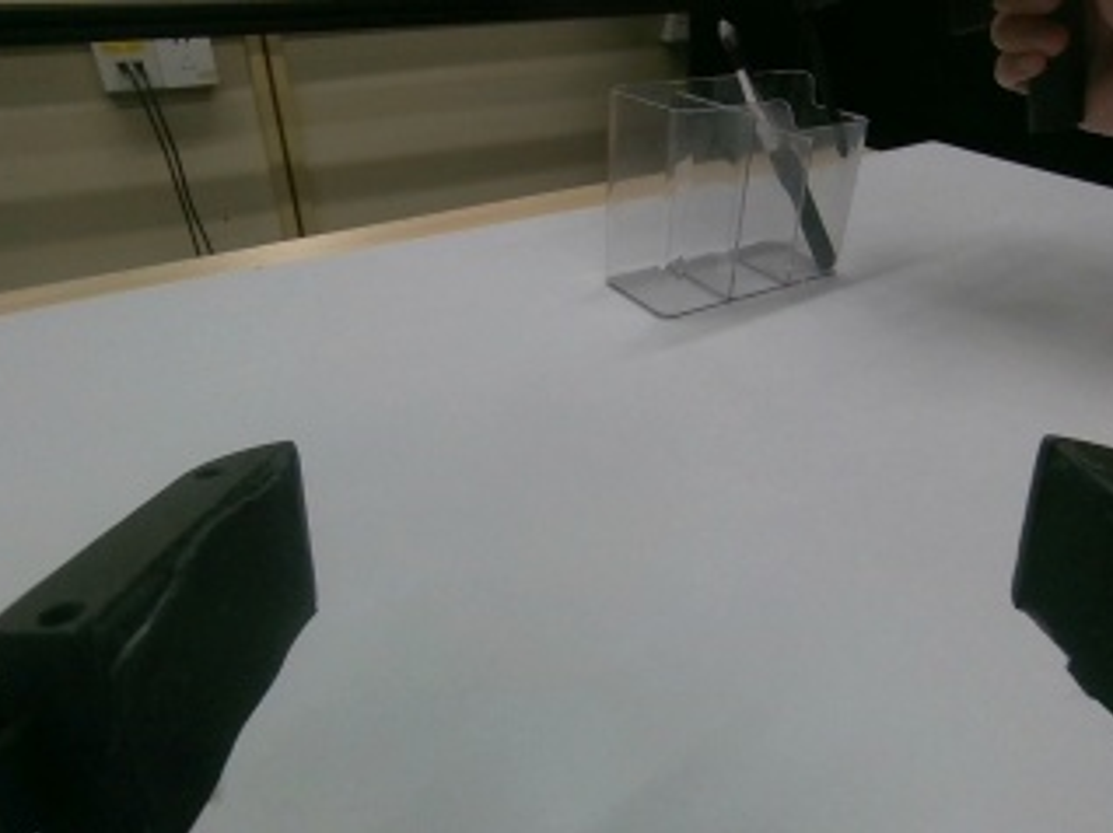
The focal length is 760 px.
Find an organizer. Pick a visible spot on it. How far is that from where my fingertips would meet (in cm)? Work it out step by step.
Where the fingertips would meet: at (654, 470), depth ≈ 11.4 cm
Organizer: at (733, 166), depth ≈ 35.3 cm
Forward = object depth - fingertip depth = 35.3 - 11.4 = 23.9 cm
Right of the fingertips ≈ 5.7 cm
Down from the fingertips ≈ -12.6 cm
Straight-line distance = sqrt(forward^2 + right^2 + down^2) = sqrt(23.9^2 + 5.7^2 + (-12.6)^2) = 27.6 cm
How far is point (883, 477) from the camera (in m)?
0.277
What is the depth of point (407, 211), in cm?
159.2
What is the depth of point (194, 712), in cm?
6.8
